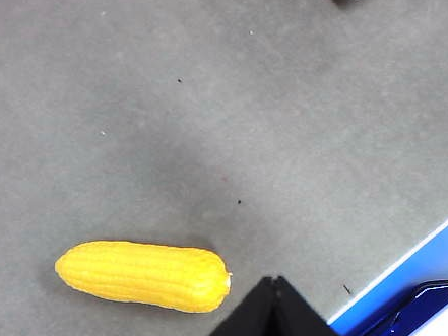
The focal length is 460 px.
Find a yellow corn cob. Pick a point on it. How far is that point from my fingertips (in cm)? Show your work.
Where the fingertips would meet: pixel (276, 309), depth ≈ 12.3 cm
Yellow corn cob: pixel (141, 275), depth ≈ 33.4 cm
Ahead = object depth - fingertip depth = 33.4 - 12.3 = 21.1 cm
Right of the fingertips ≈ -9.6 cm
Down from the fingertips ≈ 2.6 cm
Straight-line distance = √(ahead² + right² + down²) = √(21.1² + (-9.6)² + 2.6²) = 23.3 cm
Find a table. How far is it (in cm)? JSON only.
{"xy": [195, 106], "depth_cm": 42.8}
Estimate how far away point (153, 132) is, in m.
0.421
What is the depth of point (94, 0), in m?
0.471
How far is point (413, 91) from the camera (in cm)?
42.5
